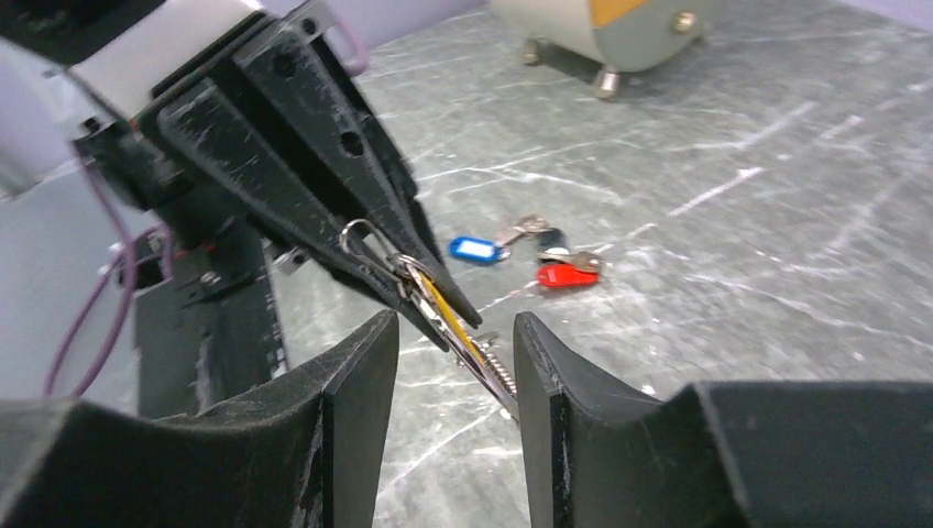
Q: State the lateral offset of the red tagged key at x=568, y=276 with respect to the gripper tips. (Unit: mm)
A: right: 77 mm
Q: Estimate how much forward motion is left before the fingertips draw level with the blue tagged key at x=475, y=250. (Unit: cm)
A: around 19 cm
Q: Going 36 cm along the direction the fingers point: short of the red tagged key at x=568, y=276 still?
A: no
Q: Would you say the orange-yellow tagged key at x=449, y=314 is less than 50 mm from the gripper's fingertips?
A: yes
